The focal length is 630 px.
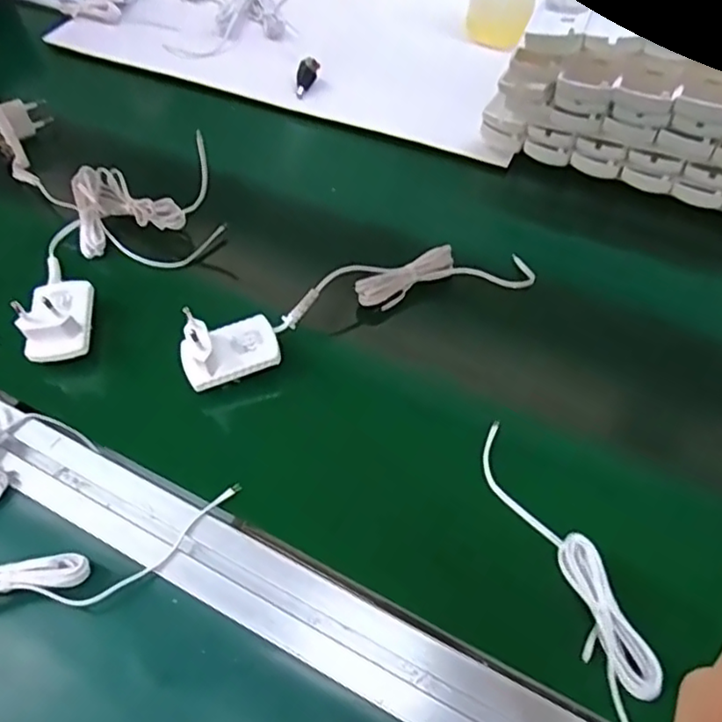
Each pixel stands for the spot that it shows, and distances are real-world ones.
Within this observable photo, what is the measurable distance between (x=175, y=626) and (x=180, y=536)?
47mm

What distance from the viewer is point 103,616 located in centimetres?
32.7

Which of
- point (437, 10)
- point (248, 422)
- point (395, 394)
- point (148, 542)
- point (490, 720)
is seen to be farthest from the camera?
point (437, 10)

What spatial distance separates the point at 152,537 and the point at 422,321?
0.844ft

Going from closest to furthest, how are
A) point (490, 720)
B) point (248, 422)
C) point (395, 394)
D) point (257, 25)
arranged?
1. point (490, 720)
2. point (248, 422)
3. point (395, 394)
4. point (257, 25)

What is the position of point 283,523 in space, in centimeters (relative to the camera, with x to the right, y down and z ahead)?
(-5.8, 12.2, 47.3)

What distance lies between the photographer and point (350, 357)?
0.479 m

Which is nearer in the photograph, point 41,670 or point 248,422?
point 41,670

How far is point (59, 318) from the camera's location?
402 millimetres

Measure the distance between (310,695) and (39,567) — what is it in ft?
0.507

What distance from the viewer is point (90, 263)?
494mm

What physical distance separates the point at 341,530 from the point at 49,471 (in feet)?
0.699

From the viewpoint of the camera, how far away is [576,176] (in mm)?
529

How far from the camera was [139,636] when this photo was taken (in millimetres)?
324

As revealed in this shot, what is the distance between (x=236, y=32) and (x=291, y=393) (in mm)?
436

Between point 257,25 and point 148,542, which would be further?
point 257,25

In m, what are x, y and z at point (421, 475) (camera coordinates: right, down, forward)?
(0.048, 0.092, 0.509)

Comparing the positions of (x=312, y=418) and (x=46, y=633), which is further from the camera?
(x=312, y=418)

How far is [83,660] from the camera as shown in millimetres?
320

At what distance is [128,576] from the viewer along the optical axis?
0.335 meters

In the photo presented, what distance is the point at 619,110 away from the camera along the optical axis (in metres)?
0.454

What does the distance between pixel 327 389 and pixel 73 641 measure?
8.97 inches

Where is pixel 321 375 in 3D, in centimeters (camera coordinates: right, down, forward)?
(-2.9, 1.1, 46.6)
